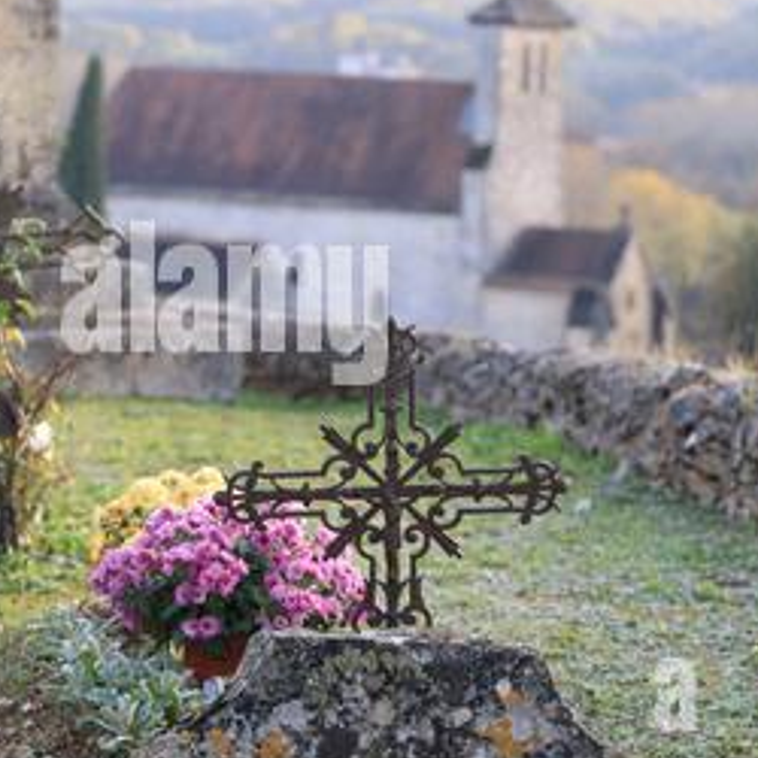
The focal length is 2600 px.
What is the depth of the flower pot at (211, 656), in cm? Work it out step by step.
Endpoints: (182, 658), (246, 647)
True span ≈ 19.2 cm
Span in pixels = sqrt((246 - 182)^2 + (658 - 647)^2) = 65 px
Depth = focal length * true span / span in pixels = 2600 * 19.2 / 65 = 768.0 cm
